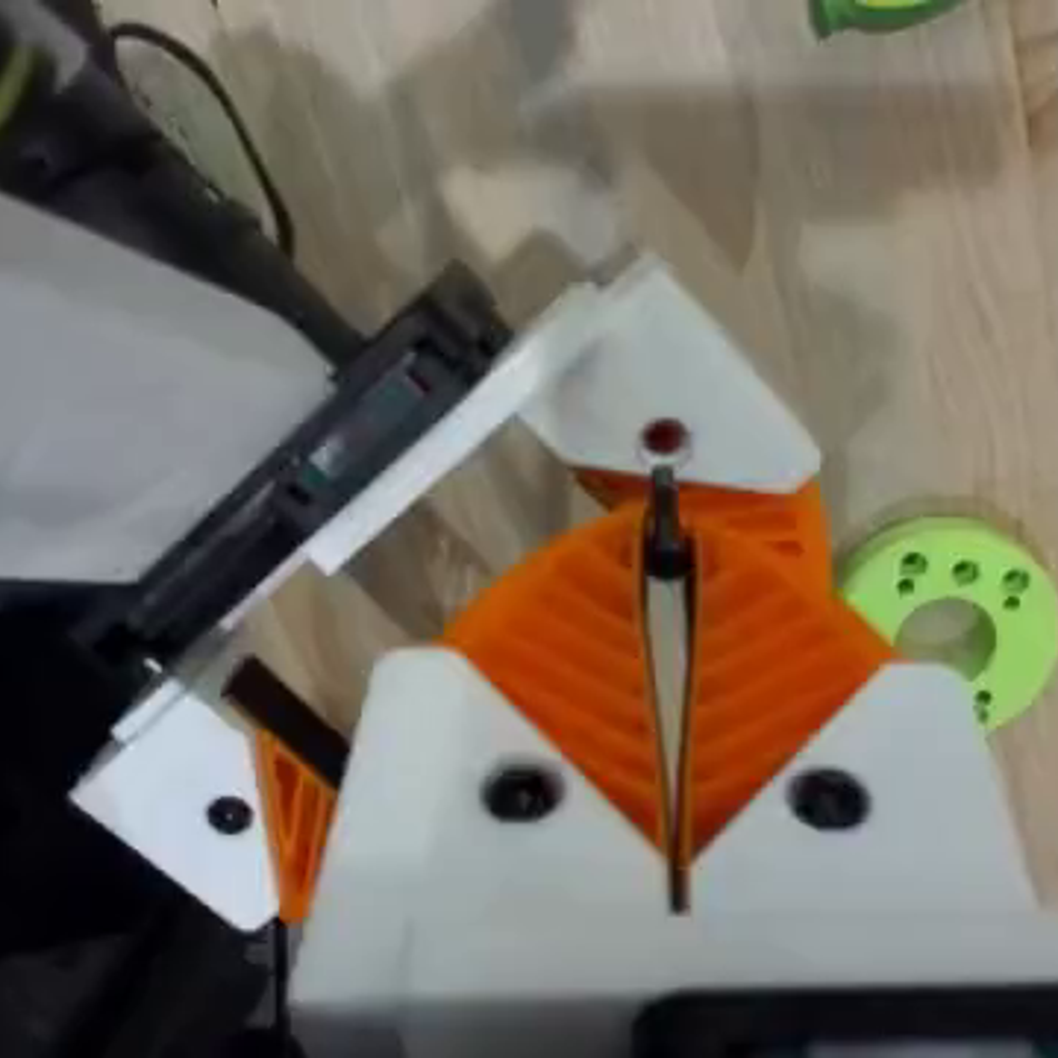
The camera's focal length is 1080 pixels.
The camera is 39 centimeters above the tabletop.
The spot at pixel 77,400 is 24 centimeters above the tabletop.
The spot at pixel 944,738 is 28 centimeters above the tabletop.
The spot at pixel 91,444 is 23 centimeters above the tabletop.
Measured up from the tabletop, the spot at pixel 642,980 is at 32 centimeters.
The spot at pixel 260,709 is 17 centimeters above the tabletop.
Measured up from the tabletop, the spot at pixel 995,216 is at 0 centimeters.
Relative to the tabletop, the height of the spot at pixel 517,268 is 0 centimeters.
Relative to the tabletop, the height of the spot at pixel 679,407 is 18 centimeters.
